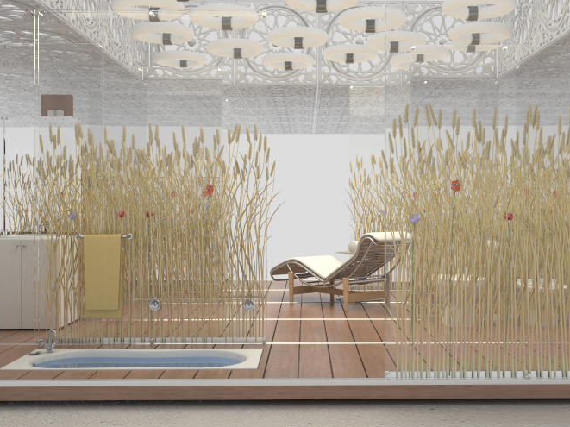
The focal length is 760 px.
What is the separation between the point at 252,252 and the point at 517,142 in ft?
7.45

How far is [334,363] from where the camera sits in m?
5.26

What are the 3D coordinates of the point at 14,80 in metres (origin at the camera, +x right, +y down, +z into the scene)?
(-2.54, -1.25, 7.30)

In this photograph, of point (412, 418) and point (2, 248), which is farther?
point (2, 248)

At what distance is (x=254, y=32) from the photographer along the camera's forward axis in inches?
236

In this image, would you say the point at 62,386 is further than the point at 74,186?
No

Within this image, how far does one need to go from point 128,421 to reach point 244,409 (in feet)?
2.28

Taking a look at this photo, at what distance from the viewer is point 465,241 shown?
4.71 m

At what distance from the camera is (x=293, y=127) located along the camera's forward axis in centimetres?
1684

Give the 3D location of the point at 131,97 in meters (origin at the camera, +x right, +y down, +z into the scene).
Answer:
(-1.19, -0.91, 6.01)

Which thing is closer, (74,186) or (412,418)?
(412,418)

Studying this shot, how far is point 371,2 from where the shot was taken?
11.0m

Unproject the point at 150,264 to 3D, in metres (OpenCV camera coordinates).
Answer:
(-1.05, 0.40, 6.03)

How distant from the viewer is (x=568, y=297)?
4.70 metres

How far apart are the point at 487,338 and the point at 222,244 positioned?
224 cm

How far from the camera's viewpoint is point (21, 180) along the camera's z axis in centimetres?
729

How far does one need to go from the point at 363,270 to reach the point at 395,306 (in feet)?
11.5

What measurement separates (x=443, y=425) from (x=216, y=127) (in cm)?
290

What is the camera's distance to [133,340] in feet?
19.8

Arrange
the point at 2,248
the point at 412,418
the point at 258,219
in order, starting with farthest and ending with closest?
the point at 2,248, the point at 258,219, the point at 412,418

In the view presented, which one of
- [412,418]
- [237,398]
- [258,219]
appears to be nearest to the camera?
[412,418]

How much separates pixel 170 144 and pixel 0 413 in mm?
2327

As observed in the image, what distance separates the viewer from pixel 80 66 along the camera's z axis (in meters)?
6.02
